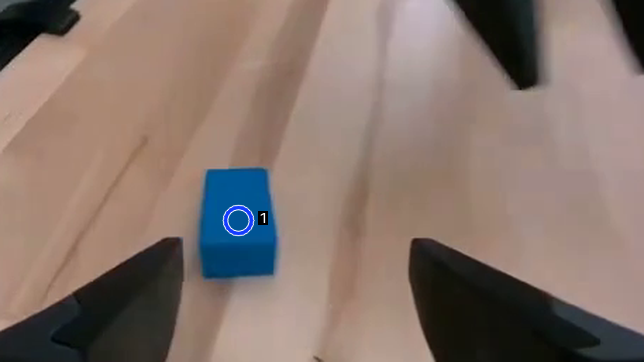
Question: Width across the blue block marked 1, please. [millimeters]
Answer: 29

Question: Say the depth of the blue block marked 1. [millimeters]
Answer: 182

